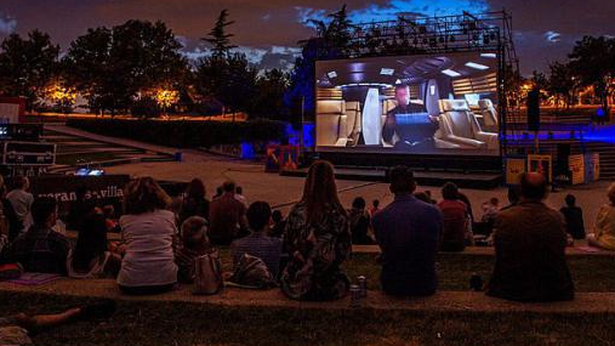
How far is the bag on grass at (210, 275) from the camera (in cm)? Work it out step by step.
Edge pixels: (208, 252), (208, 295)
Actual span ≈ 35.3 cm
Span in the image = 295 - 252 = 43 px
Focal length ≈ 490 px
Depth = focal length · actual span / span in the image = 490 · 35.3 / 43 = 402.3 cm
